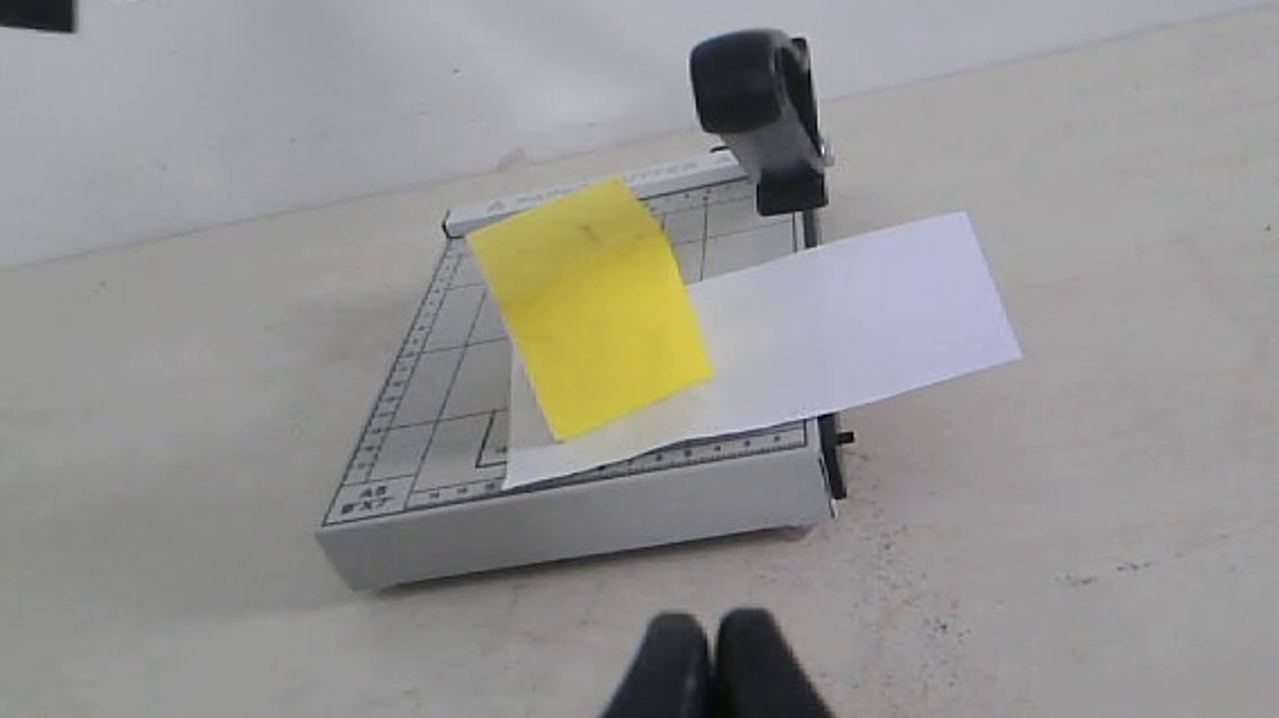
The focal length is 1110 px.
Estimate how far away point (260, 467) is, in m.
0.499
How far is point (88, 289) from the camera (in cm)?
71.6
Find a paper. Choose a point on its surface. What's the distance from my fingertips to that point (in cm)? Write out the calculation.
Where the fingertips would meet: at (712, 690), depth ≈ 12.0 cm
Paper: at (582, 273), depth ≈ 36.2 cm
Ahead = object depth - fingertip depth = 36.2 - 12.0 = 24.2 cm
Right of the fingertips ≈ -4.4 cm
Down from the fingertips ≈ -7.2 cm
Distance = √(ahead² + right² + down²) = √(24.2² + (-4.4)² + (-7.2)²) = 25.6 cm
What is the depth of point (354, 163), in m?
0.708
